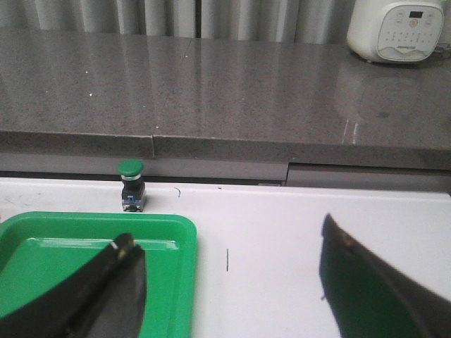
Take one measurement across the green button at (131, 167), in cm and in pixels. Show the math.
Physical span ≈ 3.6 cm
Edges: (118, 167), (143, 167)
Apparent span = 143 - 118 = 25 px
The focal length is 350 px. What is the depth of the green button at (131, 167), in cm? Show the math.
Depth = focal length × physical span / apparent span = 350 × 3.6 / 25 = 50.4 cm
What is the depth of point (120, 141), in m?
0.55
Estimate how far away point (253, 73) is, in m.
0.81
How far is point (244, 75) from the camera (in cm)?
79.7
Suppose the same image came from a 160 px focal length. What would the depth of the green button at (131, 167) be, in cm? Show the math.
Depth = focal length × physical span / apparent span = 160 × 3.6 / 25 = 23.0 cm
